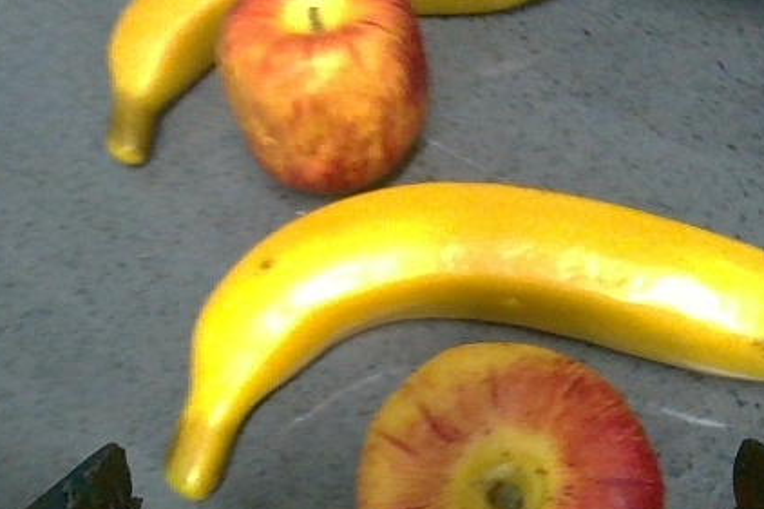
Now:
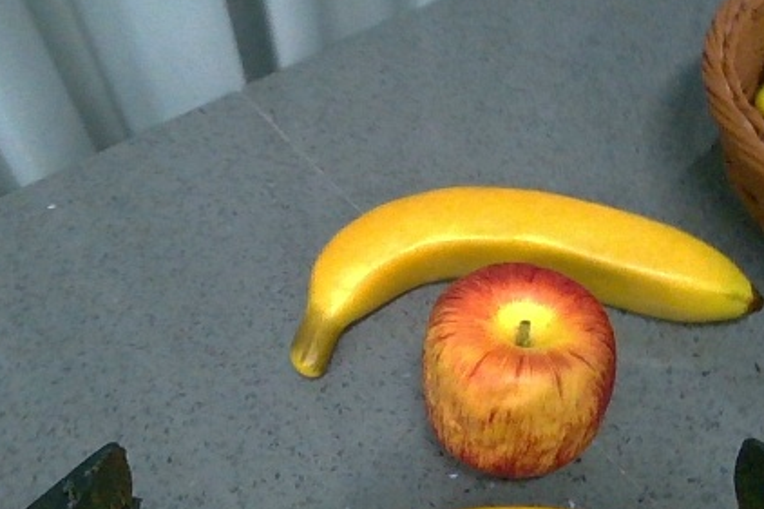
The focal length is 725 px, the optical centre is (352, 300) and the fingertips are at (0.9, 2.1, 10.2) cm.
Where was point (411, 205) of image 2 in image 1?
out of view
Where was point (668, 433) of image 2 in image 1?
[507, 114]
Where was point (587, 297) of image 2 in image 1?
out of view
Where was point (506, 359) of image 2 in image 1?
[294, 45]
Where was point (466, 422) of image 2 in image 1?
[278, 131]
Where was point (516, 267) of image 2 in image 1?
out of view
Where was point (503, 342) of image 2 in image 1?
[291, 32]
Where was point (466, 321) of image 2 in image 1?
[249, 23]
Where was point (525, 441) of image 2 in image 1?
[342, 130]
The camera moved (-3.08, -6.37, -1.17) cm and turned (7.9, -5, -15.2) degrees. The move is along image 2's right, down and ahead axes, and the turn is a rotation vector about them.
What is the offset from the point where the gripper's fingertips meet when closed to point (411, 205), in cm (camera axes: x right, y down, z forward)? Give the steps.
In image 1: out of view, so can't triangulate
Depth: about 32.5 cm
Right of the camera = (x - centre x) * depth / focal length = (411 - 352) * 32.5 / 725 = 2.6 cm
Down from the camera = (y - centre y) * depth / focal length = (205 - 300) * 32.5 / 725 = -4.3 cm
Offset = (right, down, depth) - fingertips = (2.6, -4.3, 32.5) - (0.9, 2.1, 10.2) = (1.7, -6.4, 22.3) cm
Between the fingers? no
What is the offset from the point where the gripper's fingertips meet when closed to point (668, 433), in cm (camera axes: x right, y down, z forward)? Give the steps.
In image 1: (507, 114)
Lens distortion: small
Without the rotation = (507, 114) rotated by (-7.9, 5, 15.2) degrees = (601, 268)
Disparity in y = 268 - 433 = -165 px
Pixels from centre = 268 - 300 = -32 px
Depth = (focal length * move down - pixels from centre * move ahead) / disparity = (725 * (-6.37) - (-32) * (-1.17)) / (-165) = (-4618.25 - 37.44) / (-165) = -4655.69 / (-165) = 28.2 cm
Right of the camera = (x - centre x) * depth / focal length = (668 - 352) * 28.2 / 725 = 12.3 cm
Down from the camera = (y - centre y) * depth / focal length = (433 - 300) * 28.2 / 725 = 5.2 cm
Offset = (right, down, depth) - fingertips = (12.3, 5.2, 28.2) - (0.9, 2.1, 10.2) = (11.4, 3.1, 18.0) cm
Between the fingers? no
